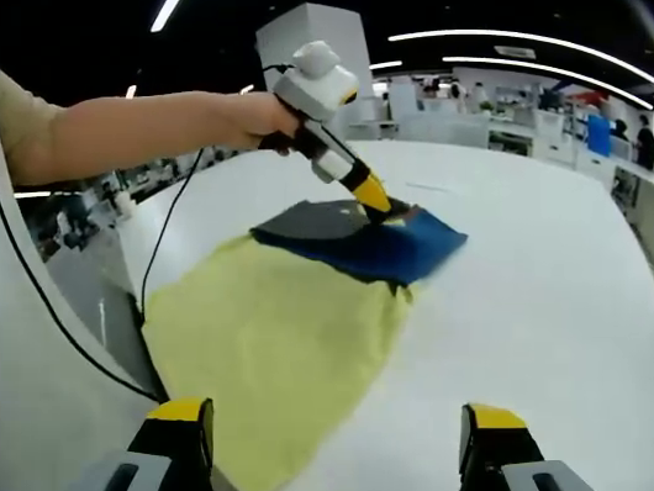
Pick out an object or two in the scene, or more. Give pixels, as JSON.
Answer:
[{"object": "black cable", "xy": [31, 275]}]

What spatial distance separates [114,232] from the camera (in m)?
0.942

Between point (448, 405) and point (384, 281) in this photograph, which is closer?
point (448, 405)

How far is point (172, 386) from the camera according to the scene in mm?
200

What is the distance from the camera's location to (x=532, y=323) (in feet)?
0.605

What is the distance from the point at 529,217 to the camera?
0.348 metres

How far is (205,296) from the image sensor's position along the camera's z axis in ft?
1.062

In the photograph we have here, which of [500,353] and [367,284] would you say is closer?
[500,353]

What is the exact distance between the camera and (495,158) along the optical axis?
2.346ft

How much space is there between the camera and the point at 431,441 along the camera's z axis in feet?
0.417

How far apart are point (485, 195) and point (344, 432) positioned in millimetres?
485

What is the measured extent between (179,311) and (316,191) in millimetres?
419

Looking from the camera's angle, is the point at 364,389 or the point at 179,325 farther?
the point at 179,325

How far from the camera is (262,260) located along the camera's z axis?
374 mm

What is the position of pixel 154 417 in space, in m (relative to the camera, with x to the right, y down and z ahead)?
(-0.065, 0.061, 0.066)

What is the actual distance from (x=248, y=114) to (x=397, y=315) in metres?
0.240

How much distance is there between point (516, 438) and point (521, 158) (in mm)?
1000

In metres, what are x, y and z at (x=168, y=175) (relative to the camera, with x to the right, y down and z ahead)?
(-3.258, -1.556, 4.603)
